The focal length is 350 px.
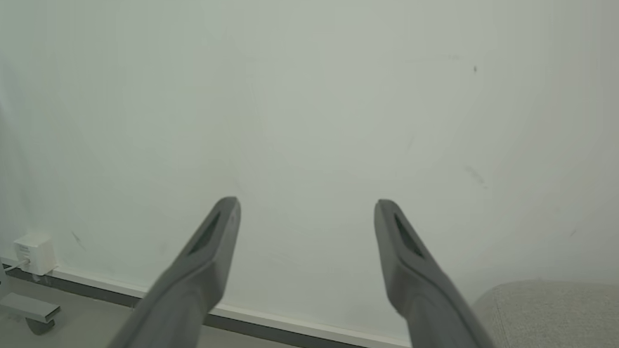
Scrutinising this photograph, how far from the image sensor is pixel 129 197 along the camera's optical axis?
2.563ft

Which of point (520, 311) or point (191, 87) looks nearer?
point (520, 311)

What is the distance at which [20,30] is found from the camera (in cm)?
73.6

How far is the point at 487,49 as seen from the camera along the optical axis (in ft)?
1.64

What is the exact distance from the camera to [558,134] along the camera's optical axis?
0.50 metres

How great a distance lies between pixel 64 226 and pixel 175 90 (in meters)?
0.52

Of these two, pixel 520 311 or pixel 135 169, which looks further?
pixel 135 169

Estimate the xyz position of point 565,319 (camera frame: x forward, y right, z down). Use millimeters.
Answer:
(360, 280, 159)

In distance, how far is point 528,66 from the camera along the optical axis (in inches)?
19.33

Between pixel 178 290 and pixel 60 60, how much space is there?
866 millimetres

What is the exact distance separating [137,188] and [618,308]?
843 millimetres

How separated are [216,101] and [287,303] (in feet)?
1.47

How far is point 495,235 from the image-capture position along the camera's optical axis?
1.885 feet

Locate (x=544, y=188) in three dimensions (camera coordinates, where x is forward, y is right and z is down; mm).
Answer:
(531, 367, 22)

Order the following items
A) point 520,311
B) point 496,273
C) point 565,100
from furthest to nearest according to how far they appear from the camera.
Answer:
point 496,273, point 565,100, point 520,311

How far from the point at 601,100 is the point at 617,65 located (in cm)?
5.0

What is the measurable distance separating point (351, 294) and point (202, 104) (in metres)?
0.48

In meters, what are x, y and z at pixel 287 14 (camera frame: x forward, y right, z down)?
(0.567, -0.037, -0.260)

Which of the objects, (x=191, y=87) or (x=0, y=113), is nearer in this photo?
(x=191, y=87)

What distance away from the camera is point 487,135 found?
53.2 cm

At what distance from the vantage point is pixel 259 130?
641mm

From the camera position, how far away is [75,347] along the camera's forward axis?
757 millimetres

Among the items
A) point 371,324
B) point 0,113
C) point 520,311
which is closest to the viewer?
point 520,311
